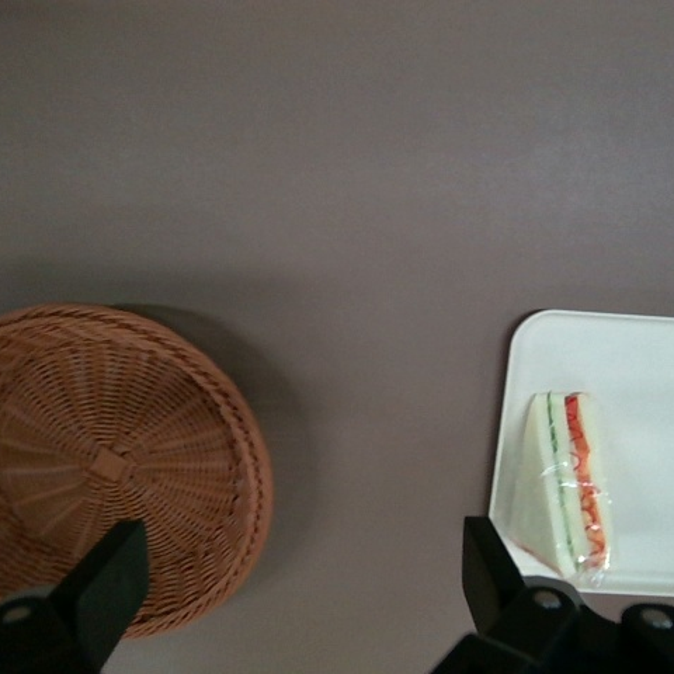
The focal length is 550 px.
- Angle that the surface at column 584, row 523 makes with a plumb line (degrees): 42
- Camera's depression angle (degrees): 77
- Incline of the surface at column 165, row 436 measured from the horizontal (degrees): 8
